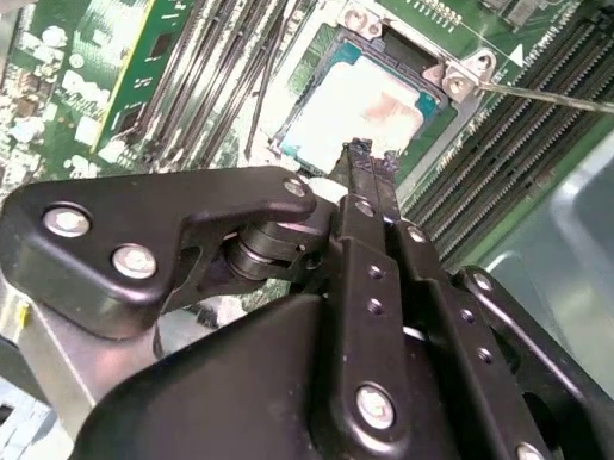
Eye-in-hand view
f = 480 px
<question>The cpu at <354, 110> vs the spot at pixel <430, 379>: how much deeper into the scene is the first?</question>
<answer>4.0 inches.</answer>
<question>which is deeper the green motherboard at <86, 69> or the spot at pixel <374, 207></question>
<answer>The green motherboard at <86, 69> is deeper.</answer>
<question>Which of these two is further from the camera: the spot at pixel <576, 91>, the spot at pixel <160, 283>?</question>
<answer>The farther one is the spot at pixel <576, 91>.</answer>
